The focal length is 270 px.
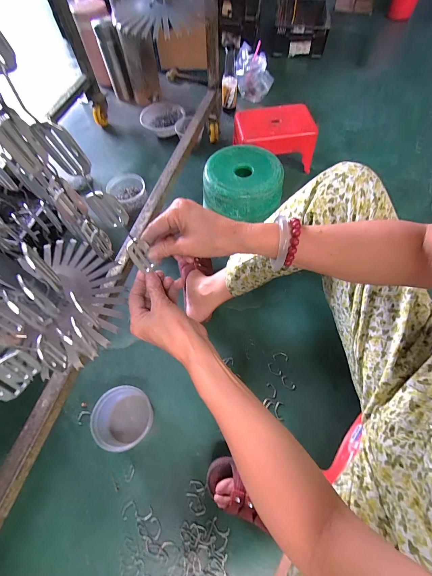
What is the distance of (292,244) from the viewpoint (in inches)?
11.86

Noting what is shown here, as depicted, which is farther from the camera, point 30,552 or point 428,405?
point 30,552

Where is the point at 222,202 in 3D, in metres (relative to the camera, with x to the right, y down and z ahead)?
(0.016, -0.218, 0.692)

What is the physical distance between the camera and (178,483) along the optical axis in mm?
538

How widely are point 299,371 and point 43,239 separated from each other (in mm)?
580

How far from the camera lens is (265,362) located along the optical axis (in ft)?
2.086

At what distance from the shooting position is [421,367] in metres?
0.390

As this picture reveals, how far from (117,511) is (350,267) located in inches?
23.88

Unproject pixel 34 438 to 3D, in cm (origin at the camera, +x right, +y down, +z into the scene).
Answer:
(-29.4, 24.5, 44.0)

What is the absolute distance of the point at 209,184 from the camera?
0.698 m

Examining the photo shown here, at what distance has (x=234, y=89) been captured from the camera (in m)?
1.018

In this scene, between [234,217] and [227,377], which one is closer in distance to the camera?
[227,377]

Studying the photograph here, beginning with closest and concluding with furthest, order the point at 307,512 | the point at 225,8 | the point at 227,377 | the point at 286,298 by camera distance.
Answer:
the point at 307,512 → the point at 227,377 → the point at 286,298 → the point at 225,8

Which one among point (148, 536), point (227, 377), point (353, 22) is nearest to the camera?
point (227, 377)

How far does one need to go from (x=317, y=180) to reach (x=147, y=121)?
0.813 meters

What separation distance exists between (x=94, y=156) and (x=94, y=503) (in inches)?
40.41

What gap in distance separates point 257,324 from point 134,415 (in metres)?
0.352

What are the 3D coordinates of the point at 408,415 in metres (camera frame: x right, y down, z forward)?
(0.245, 0.163, 0.344)

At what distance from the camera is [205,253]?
305 mm

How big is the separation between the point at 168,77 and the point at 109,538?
1.540 meters

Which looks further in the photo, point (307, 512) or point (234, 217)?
point (234, 217)

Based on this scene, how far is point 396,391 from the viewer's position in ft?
1.304

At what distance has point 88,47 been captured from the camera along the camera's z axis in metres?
1.007
